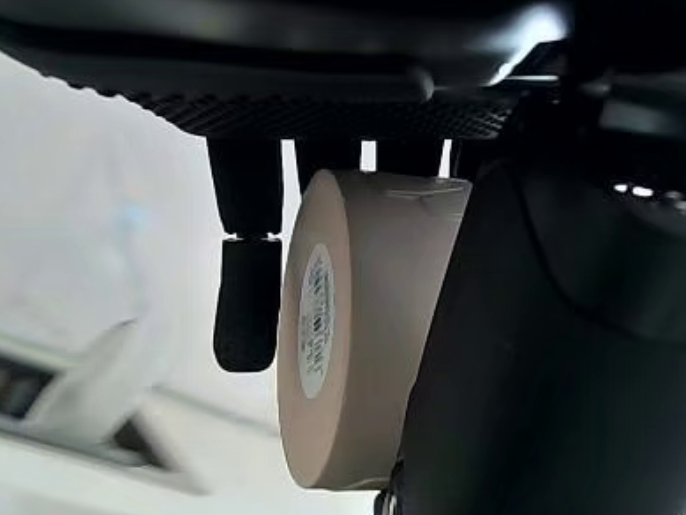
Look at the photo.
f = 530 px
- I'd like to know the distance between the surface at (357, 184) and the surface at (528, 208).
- 4.5 cm.
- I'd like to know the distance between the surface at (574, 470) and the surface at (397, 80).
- 5.1 cm.
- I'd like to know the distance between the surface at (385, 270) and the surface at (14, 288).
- 77.4 cm.
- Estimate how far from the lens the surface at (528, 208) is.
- 6.0 cm.
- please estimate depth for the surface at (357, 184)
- 10.0 cm.
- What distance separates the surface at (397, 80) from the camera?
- 6.1 cm.
